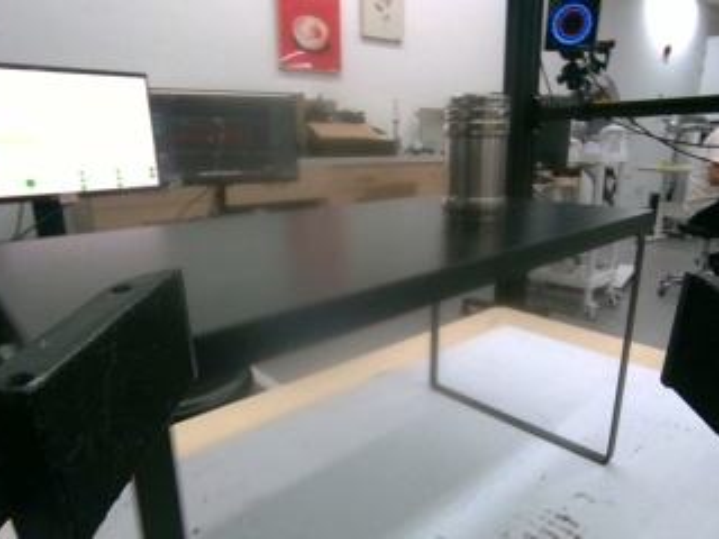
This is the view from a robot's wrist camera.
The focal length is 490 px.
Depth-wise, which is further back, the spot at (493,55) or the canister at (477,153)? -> That's the spot at (493,55).
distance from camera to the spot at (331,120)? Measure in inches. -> Close to 124.9 in.
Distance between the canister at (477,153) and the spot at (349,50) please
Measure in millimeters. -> I get 3432 mm.
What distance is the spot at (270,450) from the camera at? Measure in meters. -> 0.435 m, roughly.
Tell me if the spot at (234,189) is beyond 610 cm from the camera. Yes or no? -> No
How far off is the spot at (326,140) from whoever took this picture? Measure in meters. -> Depth: 2.918 m.
